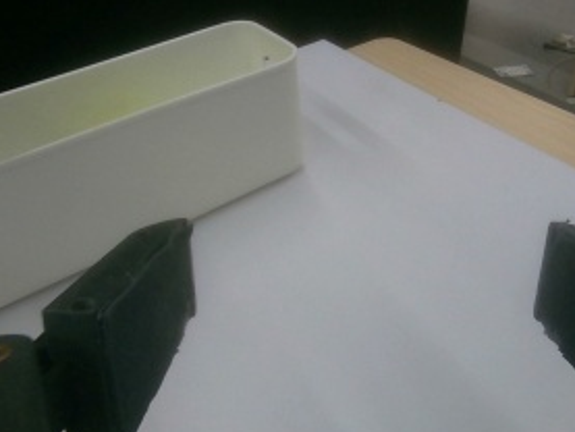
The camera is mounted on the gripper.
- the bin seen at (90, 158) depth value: 0.266 meters.
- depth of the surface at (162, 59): 0.345 meters.
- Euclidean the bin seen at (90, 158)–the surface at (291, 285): 0.138 meters.
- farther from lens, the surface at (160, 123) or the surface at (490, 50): The surface at (490, 50).
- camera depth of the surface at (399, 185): 0.332 meters.
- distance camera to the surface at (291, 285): 0.280 meters.
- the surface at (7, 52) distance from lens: 0.835 meters.
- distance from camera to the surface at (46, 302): 0.298 meters.
